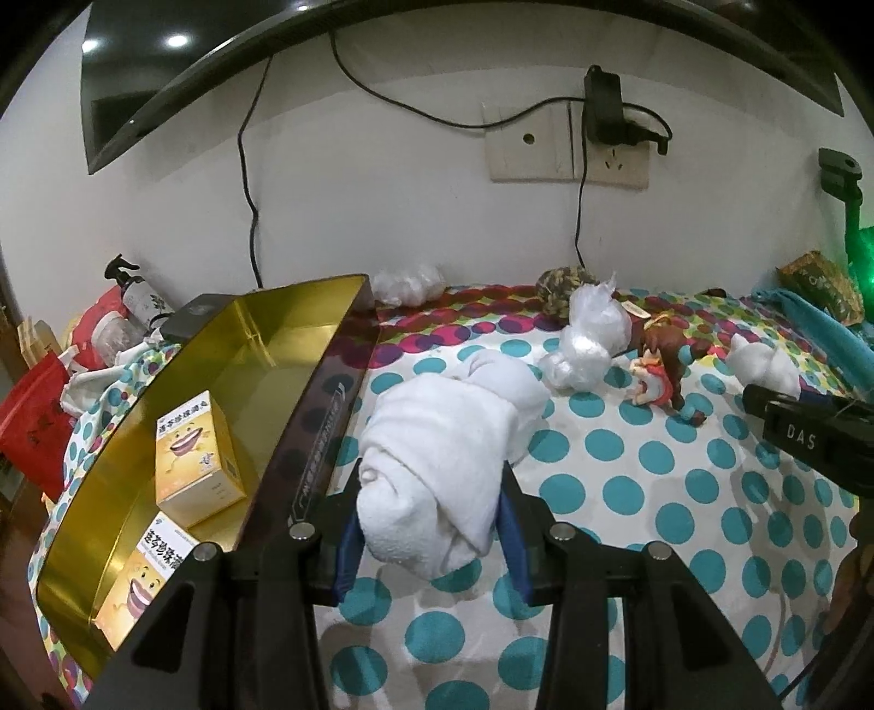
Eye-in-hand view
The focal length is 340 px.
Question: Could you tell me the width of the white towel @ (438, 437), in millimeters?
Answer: Roughly 45 millimeters.

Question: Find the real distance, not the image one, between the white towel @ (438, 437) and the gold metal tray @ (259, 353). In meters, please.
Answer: Looks like 0.272 meters.

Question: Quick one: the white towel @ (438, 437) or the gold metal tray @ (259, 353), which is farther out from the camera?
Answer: The gold metal tray is the more distant one.

